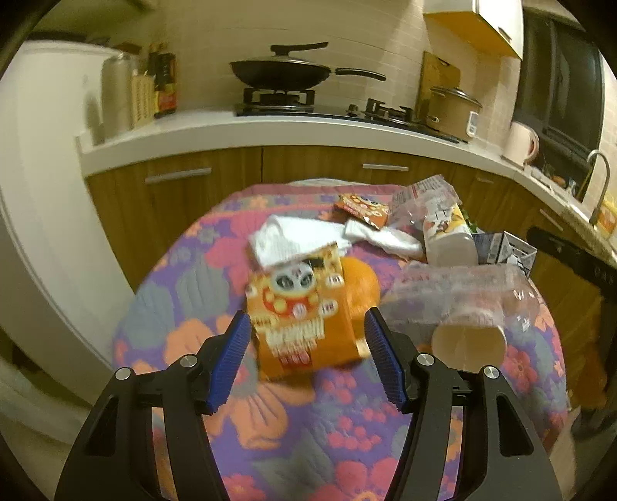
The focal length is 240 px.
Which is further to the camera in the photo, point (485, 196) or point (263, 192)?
point (485, 196)

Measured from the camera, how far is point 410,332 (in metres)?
0.205

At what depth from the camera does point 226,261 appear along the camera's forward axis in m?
0.247

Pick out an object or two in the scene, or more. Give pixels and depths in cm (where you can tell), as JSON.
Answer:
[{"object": "round bench", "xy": [200, 266], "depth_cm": 23.7}, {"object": "clear plastic bag", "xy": [455, 293]}, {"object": "orange panda snack wrapper", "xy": [304, 312], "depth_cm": 17.8}]

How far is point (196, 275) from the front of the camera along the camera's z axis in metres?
0.227

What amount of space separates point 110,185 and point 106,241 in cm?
14.6

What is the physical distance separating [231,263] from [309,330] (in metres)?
0.127

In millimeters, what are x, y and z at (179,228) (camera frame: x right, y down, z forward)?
(-289, -61, 477)

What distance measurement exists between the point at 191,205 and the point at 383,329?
0.476 metres

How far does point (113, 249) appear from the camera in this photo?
0.437 m

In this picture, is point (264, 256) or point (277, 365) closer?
point (277, 365)

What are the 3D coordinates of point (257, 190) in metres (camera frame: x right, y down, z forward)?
(-0.081, -0.102, 0.360)

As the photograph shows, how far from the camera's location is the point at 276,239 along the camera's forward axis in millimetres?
257

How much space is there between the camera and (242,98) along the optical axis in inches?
30.58

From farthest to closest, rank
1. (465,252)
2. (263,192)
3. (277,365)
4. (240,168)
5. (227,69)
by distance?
1. (227,69)
2. (240,168)
3. (263,192)
4. (465,252)
5. (277,365)

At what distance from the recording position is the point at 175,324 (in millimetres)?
181

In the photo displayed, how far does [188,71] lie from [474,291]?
105.5cm

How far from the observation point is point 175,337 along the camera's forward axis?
0.171m
